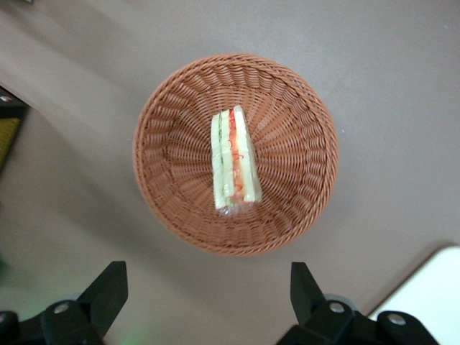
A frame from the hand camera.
To move the basket at (302,194) toward the frame edge it is already nearest, should the wrist yaw right or left?
Left.

To move the basket at (302,194) away from the middle of the image, do I slide it left or right?
Right.

